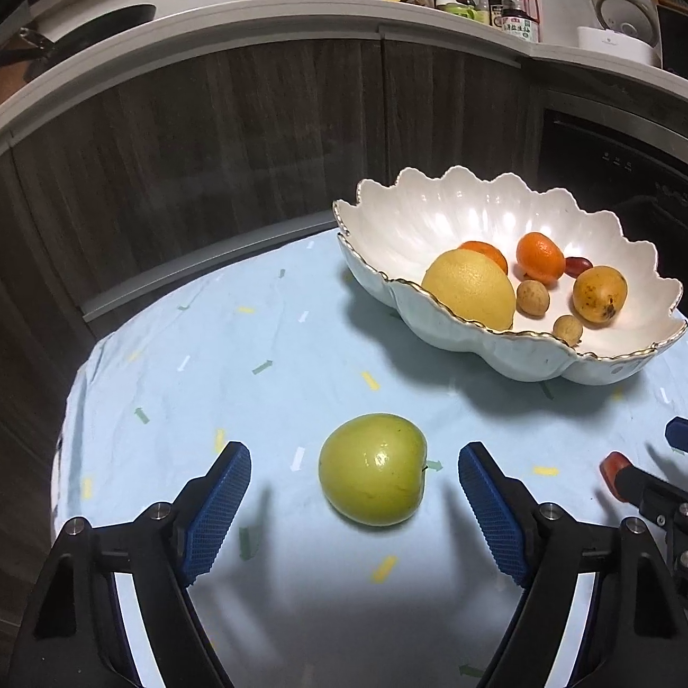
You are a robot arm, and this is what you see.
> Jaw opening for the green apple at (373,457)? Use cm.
4.2 cm
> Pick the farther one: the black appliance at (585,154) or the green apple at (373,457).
The black appliance
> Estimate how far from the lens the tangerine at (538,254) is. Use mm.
226 mm
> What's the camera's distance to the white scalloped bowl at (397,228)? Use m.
0.278 m
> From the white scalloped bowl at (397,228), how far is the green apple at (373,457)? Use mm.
226 mm
